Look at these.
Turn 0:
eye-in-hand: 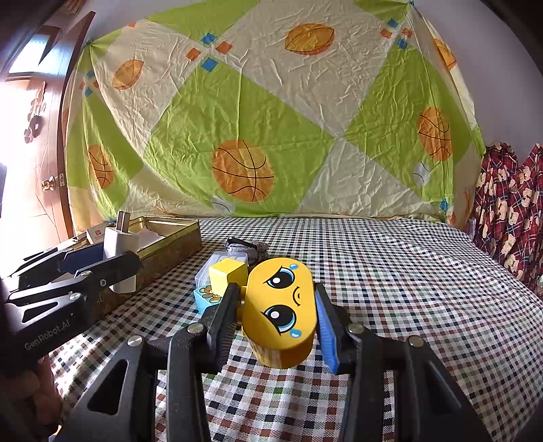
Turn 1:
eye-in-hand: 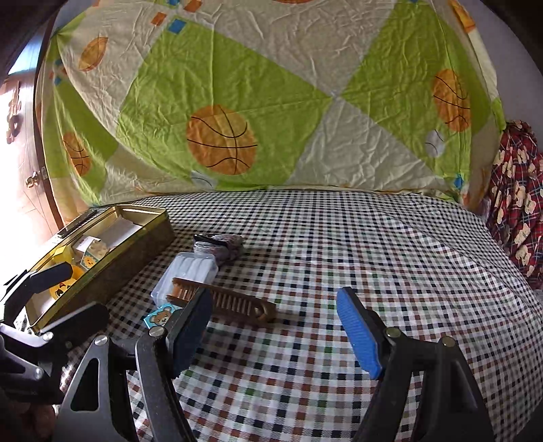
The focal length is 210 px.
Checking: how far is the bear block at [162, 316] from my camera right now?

15.3 centimeters

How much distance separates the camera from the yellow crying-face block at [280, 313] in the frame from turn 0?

9.9 centimeters

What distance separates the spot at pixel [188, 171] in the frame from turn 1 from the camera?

44.8 centimeters

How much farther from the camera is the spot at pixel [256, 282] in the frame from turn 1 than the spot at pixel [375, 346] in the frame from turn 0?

17.1 centimeters

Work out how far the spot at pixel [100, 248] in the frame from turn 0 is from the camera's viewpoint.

13.4 centimeters

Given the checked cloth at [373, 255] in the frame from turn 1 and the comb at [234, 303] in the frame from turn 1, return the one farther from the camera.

the checked cloth

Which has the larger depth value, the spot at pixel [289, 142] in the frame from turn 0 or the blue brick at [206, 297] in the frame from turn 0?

the spot at pixel [289, 142] in the frame from turn 0

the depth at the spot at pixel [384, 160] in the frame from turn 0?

45.5 centimeters

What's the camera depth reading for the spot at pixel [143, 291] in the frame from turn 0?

23.7 centimeters

